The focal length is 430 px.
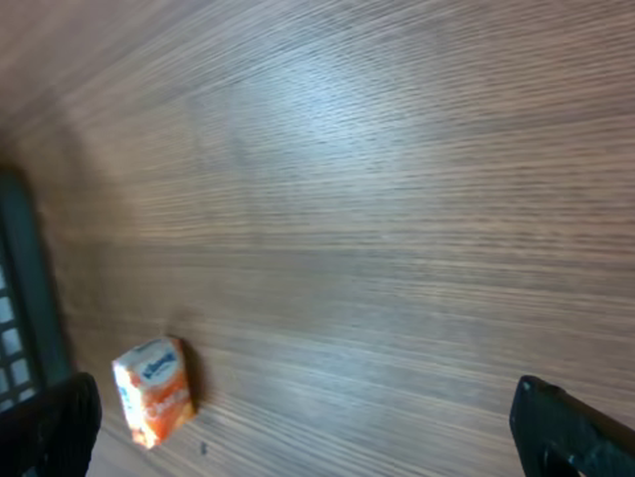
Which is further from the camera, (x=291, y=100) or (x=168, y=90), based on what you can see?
(x=168, y=90)

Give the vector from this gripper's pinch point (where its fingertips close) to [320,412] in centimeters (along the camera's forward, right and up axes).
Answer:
(18.2, 0.5, -7.8)

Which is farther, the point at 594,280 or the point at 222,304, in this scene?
the point at 222,304

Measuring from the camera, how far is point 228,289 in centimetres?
30.2

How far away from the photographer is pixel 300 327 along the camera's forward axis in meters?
0.270

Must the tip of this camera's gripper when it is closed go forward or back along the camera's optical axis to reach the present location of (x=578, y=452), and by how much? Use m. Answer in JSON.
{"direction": "back", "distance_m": 0.021}

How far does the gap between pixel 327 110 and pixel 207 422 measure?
0.274 metres

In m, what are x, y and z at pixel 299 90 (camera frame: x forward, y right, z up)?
(0.232, -0.010, 0.080)

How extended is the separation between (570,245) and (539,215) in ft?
0.056

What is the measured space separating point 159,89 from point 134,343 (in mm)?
234

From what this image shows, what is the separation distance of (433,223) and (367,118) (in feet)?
0.199

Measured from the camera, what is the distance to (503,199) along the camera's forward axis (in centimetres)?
18.6

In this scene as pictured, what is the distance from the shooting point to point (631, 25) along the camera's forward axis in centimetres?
15.0

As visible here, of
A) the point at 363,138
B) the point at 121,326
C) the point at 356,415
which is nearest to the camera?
the point at 363,138

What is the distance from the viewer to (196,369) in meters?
0.347

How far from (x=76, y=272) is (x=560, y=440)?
0.461 metres

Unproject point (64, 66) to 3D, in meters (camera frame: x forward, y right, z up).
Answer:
(0.363, -0.220, 0.149)

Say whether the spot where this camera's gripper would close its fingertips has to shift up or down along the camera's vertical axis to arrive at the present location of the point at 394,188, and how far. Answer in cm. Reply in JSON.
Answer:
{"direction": "up", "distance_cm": 5.9}

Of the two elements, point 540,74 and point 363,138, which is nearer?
point 540,74

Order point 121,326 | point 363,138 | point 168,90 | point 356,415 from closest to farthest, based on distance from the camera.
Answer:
point 363,138 → point 356,415 → point 168,90 → point 121,326

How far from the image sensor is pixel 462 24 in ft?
0.590

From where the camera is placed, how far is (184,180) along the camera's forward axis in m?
0.303

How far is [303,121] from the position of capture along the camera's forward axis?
23.5cm

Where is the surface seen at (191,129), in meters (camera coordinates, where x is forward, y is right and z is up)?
(0.287, -0.086, 0.074)

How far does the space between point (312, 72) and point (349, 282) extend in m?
0.115

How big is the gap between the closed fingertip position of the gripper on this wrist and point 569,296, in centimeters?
13.7

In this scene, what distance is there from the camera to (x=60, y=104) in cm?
38.0
